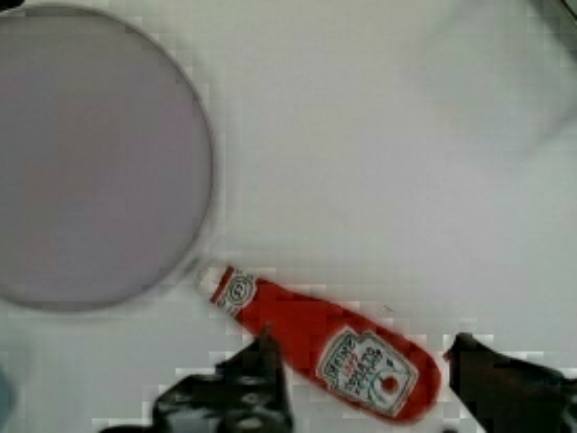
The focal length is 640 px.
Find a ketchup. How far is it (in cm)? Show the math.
Location: (350, 354)
Endpoints: (201, 283), (433, 399)
Size in pixels = √((433 - 201)² + (399 - 283)²) = 259 px
Physical size ≈ 20.5 cm
Distance from the camera = focal length · physical size / size in pixels = 640 · 20.5 / 259 = 50.7 cm
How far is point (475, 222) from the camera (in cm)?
54.8
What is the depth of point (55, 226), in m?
0.53
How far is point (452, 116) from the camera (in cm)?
55.4
